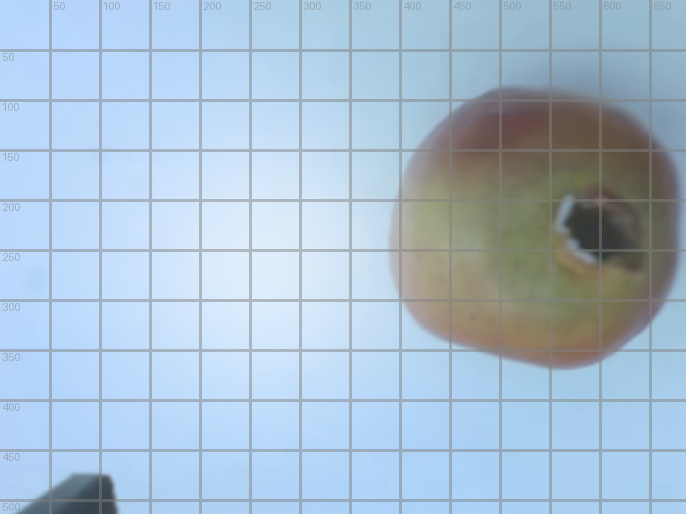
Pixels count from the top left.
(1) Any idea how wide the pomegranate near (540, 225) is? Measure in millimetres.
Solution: 73 millimeters
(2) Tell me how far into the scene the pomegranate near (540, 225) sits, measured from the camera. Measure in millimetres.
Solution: 179 millimeters
